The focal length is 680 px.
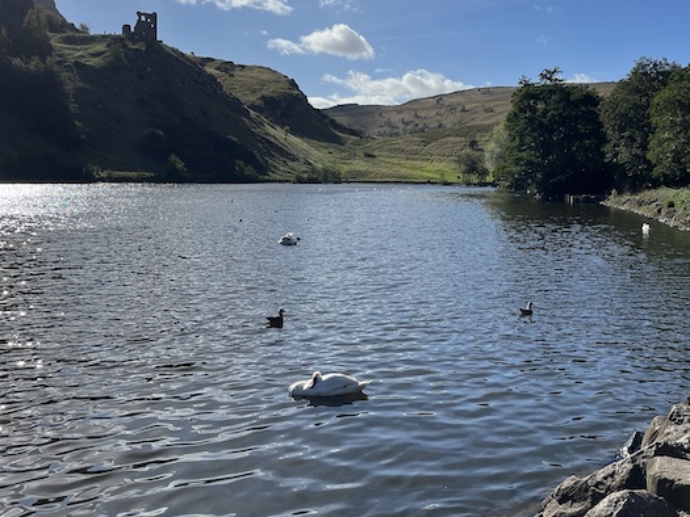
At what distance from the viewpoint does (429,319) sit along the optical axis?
92.9 feet

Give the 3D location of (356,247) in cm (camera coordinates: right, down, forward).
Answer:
(99, -93, 5477)

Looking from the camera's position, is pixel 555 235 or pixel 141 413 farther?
pixel 555 235

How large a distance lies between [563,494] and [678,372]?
451 inches

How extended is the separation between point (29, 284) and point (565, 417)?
2984 centimetres

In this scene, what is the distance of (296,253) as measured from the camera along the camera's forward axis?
5031 centimetres

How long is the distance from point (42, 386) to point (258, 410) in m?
6.68

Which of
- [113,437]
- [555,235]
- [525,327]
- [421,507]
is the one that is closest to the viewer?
[421,507]

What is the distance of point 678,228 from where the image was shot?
66.8m

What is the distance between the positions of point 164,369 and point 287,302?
36.3ft

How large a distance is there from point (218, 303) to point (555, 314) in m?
15.3

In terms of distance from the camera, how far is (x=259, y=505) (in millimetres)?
12992

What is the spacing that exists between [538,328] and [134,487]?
17748 mm

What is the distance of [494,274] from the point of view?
1580 inches

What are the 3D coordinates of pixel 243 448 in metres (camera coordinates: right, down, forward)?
(-2.25, 4.23, 15.59)

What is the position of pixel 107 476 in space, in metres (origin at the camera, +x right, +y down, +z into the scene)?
(-4.79, 4.40, 14.24)

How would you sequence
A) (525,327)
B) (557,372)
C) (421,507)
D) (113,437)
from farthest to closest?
(525,327)
(557,372)
(113,437)
(421,507)

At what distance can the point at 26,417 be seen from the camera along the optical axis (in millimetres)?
17549

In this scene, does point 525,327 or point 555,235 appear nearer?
point 525,327

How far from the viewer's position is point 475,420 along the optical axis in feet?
56.3

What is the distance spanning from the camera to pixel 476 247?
53.8m

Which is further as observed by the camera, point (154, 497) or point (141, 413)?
point (141, 413)

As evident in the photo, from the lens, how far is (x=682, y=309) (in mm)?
30289
